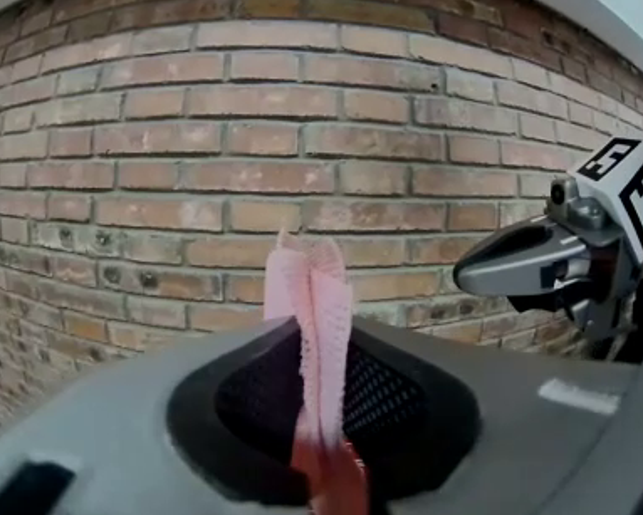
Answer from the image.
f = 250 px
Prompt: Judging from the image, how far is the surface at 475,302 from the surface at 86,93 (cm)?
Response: 83.4 centimeters

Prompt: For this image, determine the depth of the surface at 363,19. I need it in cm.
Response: 30.2 centimeters

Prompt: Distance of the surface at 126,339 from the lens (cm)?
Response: 41.7 centimeters

